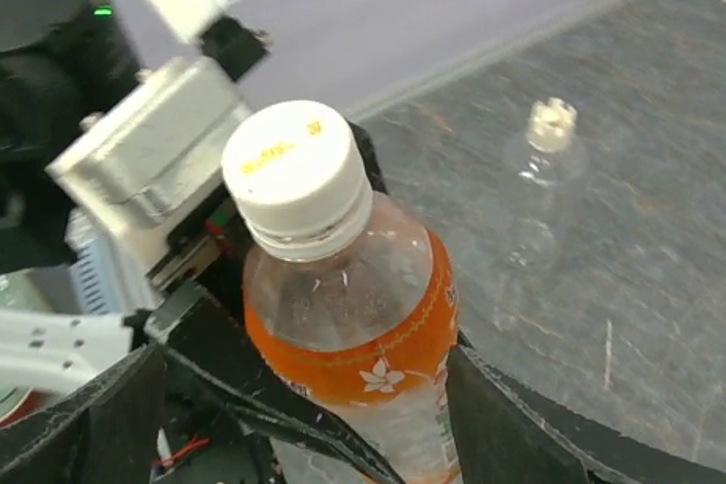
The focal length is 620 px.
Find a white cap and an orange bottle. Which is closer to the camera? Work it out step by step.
White cap: at (293, 170), depth ≈ 13.0 cm
Orange bottle: at (352, 308), depth ≈ 15.8 cm
Comparison: 13.0 < 15.8
Closer: white cap
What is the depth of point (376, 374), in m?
0.168
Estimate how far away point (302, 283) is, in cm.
15.6
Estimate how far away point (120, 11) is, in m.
0.592
